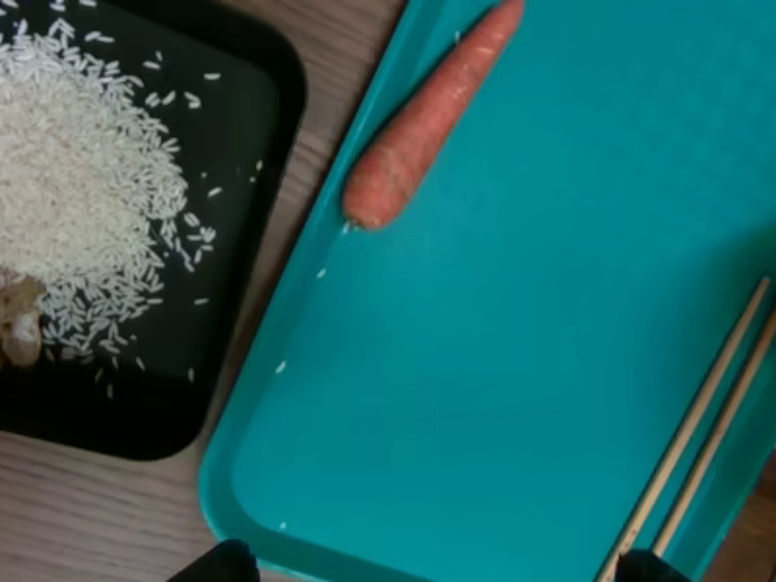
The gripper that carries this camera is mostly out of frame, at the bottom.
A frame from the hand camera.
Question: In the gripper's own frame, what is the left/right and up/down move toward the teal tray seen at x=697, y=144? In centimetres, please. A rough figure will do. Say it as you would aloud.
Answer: right by fourteen centimetres, up by two centimetres

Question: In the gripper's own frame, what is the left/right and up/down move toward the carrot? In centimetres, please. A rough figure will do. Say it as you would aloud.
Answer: left by two centimetres, up by two centimetres

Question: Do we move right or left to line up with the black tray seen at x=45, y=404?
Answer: left

